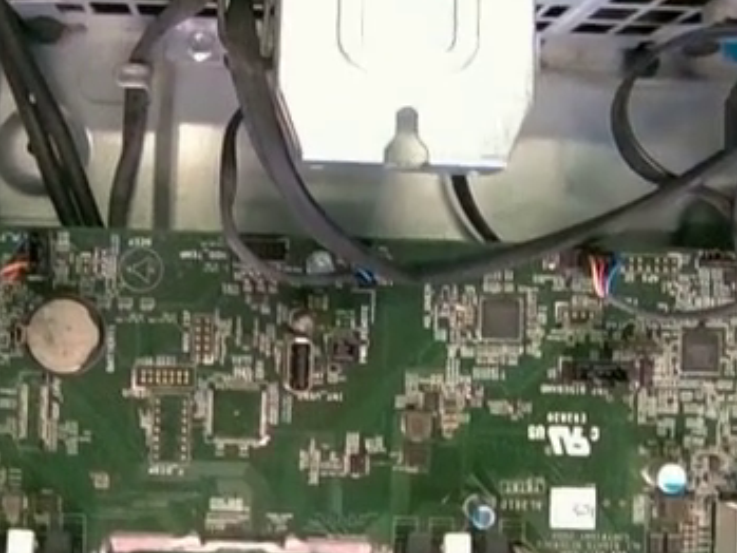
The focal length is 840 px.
Operator: the depth at the spot at pixel x=201, y=526?
A. 36 centimeters
B. 23 centimeters
C. 15 centimeters
Robot: B. 23 centimeters
Operator: How far off is the spot at pixel x=440, y=117 from whoever took this picture?
A. 16 centimeters
B. 10 centimeters
C. 6 centimeters
Robot: A. 16 centimeters
Operator: Let me check the distance from the spot at pixel x=201, y=526 to the spot at pixel x=155, y=53.
A. 14 centimeters
B. 28 centimeters
C. 40 centimeters
D. 20 centimeters
Robot: A. 14 centimeters
Operator: Estimate the camera's range to the spot at pixel x=155, y=53.
A. 16 centimeters
B. 25 centimeters
Robot: B. 25 centimeters
Operator: What's the additional depth of the spot at pixel x=693, y=121 compared with the spot at pixel x=176, y=330?
A. 4 centimeters
B. 1 centimeter
C. 7 centimeters
D. 2 centimeters
Robot: A. 4 centimeters
Operator: Quick one: depth of the spot at pixel x=545, y=150?
A. 58 centimeters
B. 126 centimeters
C. 26 centimeters
Robot: C. 26 centimeters
Operator: Range to the spot at pixel x=431, y=311?
A. 16 centimeters
B. 24 centimeters
Robot: B. 24 centimeters
Operator: Estimate the distance that separates the spot at pixel x=545, y=150 and the spot at pixel x=693, y=121.
A. 1 centimeter
B. 5 centimeters
C. 2 centimeters
D. 10 centimeters
Robot: B. 5 centimeters
